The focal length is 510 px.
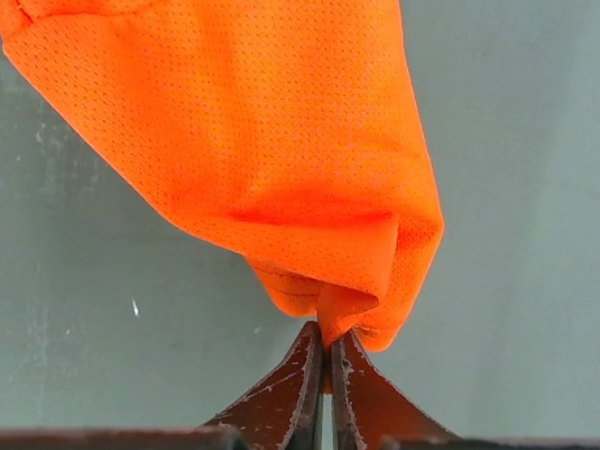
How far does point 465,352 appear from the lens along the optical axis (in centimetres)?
19.2

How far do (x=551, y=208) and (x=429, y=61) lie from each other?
2.99 inches

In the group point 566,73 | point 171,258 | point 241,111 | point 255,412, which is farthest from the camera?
point 566,73

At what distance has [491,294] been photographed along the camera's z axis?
0.190 m

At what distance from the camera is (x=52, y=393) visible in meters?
0.151

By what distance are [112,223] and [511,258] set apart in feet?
0.461

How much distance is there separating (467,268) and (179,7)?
127mm

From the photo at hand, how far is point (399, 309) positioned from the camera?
0.509 ft

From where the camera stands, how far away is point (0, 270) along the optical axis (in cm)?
14.1

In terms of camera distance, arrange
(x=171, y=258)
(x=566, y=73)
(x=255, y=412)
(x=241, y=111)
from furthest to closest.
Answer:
(x=566, y=73) > (x=171, y=258) > (x=241, y=111) > (x=255, y=412)

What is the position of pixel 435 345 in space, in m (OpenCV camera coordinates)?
(0.051, 0.045, 0.187)

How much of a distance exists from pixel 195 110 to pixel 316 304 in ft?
0.206

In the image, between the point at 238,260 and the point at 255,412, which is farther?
the point at 238,260

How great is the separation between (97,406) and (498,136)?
158 mm

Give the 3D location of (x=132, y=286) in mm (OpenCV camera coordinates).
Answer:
(-48, 18, 151)

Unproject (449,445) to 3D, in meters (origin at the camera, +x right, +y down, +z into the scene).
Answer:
(0.010, 0.014, 0.032)

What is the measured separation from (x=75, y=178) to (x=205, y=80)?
0.045 m

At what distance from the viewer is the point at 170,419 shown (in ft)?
0.533

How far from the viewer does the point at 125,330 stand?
6.03 inches

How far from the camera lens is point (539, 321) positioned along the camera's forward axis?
7.90 inches

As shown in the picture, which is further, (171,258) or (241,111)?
(171,258)

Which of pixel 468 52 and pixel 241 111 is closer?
pixel 241 111

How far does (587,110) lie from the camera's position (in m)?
0.186
